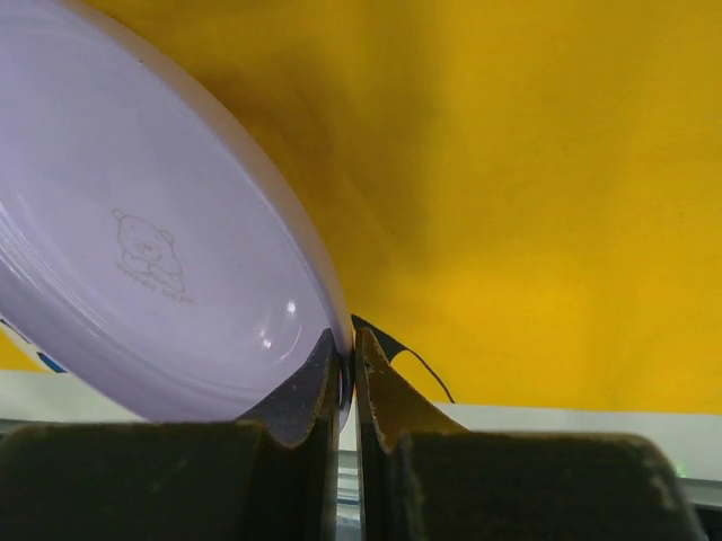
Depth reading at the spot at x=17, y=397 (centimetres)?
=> About 35.8 cm.
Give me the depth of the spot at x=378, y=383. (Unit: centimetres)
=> Close to 9.6 cm.
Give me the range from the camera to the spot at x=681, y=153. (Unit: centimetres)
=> The depth is 12.1 cm.
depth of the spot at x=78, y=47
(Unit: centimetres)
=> Roughly 11.8 cm.
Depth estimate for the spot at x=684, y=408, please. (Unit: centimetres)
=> Depth: 20.5 cm.
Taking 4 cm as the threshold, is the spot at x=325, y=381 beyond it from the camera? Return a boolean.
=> true
